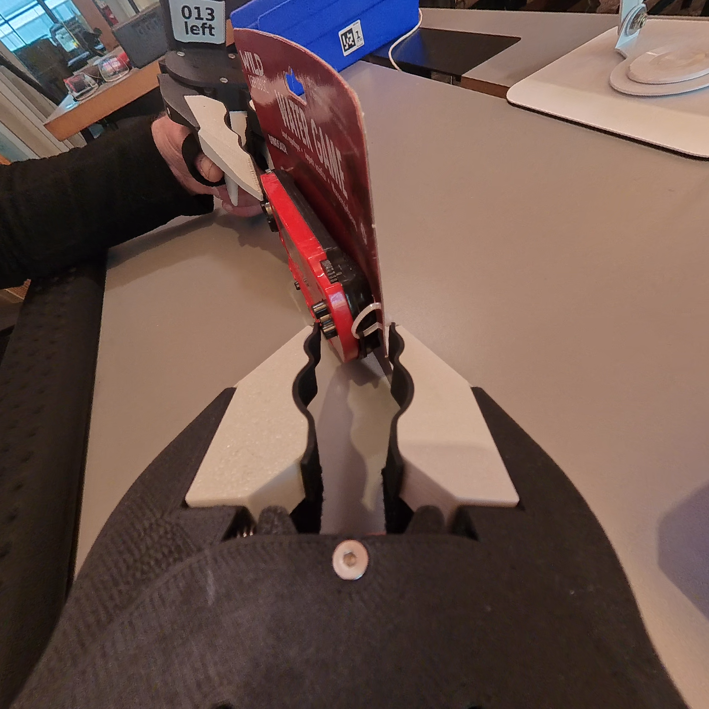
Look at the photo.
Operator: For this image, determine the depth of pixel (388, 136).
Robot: 35.3 cm.
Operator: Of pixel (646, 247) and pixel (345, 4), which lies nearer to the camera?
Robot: Pixel (646, 247).
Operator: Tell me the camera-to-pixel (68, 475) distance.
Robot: 21.6 cm.
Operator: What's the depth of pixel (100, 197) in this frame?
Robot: 32.0 cm.
